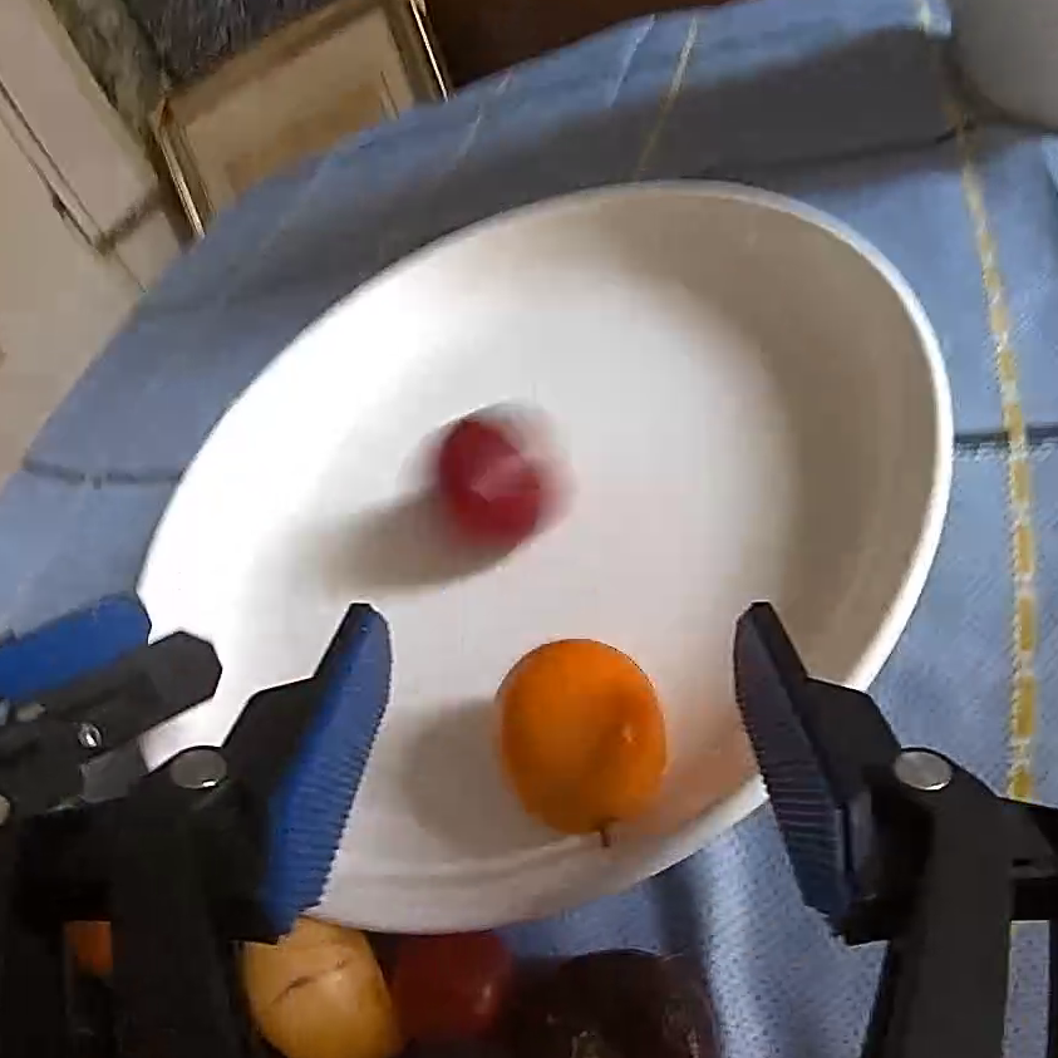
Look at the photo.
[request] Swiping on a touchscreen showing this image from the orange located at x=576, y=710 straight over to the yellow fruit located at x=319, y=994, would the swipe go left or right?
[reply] left
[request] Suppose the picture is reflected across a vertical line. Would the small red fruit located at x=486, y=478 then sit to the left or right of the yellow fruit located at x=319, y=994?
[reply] left
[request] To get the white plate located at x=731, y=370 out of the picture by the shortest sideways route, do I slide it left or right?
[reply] right
